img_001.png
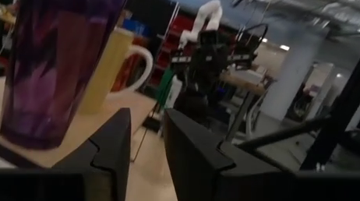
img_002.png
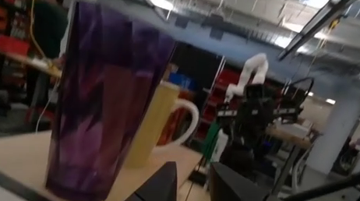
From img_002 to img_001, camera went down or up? Down.
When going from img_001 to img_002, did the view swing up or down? Up.
